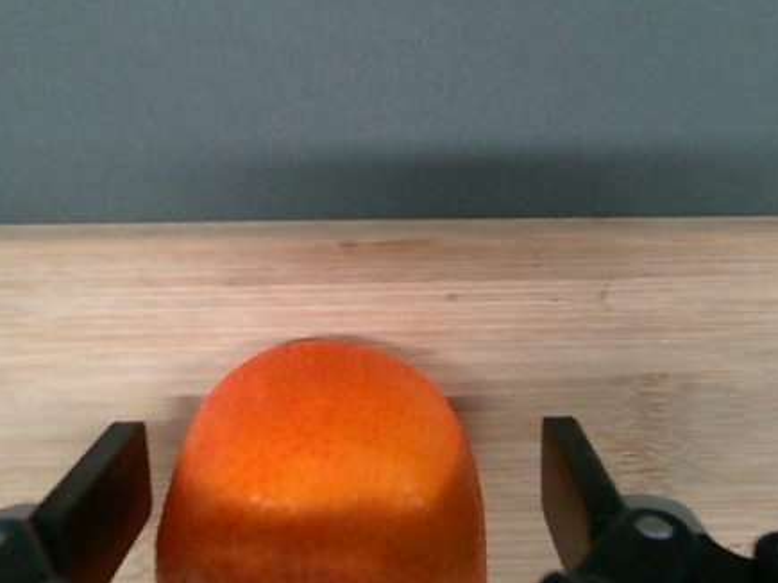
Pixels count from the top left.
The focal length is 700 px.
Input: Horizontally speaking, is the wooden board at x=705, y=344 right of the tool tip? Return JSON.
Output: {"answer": true}
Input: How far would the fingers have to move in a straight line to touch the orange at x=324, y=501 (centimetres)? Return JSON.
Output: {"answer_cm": 4.4}
